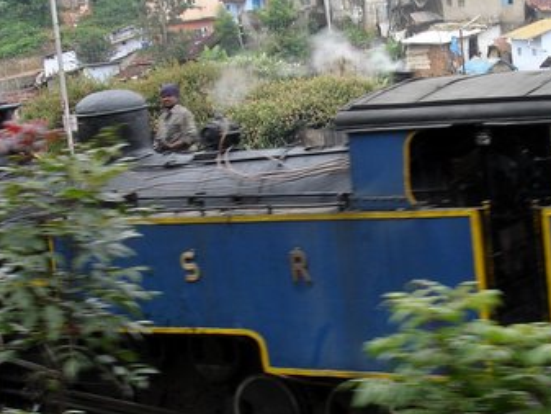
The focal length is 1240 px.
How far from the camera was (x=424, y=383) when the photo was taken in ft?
14.2

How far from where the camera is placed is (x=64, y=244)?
17.1 feet

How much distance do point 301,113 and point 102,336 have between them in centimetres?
1894

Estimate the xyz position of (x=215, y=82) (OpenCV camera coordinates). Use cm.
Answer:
(-136, -280, 2807)

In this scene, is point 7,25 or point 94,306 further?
point 7,25

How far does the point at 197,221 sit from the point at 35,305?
412cm

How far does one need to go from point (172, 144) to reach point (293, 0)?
33.4 m

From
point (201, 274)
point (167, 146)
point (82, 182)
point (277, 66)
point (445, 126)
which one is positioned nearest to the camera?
point (82, 182)

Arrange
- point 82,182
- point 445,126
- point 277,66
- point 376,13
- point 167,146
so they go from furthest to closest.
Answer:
point 376,13
point 277,66
point 167,146
point 445,126
point 82,182

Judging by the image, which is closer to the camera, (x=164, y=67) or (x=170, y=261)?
(x=170, y=261)

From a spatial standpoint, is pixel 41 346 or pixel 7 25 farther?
pixel 7 25

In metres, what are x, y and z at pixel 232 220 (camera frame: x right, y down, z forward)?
(-0.31, 0.09, 9.01)

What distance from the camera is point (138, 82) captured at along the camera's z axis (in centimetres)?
2972

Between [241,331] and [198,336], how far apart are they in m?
0.68

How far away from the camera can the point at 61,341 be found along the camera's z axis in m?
5.46

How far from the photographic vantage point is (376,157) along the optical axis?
26.9 ft

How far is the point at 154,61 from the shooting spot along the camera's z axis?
1570 inches

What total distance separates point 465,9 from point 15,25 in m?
18.8

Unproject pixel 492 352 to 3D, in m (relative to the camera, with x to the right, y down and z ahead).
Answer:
(0.74, 0.50, 4.22)

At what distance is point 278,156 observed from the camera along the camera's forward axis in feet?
31.6

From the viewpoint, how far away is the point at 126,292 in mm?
5341

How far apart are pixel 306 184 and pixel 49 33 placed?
1606 inches

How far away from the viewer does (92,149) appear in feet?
18.0
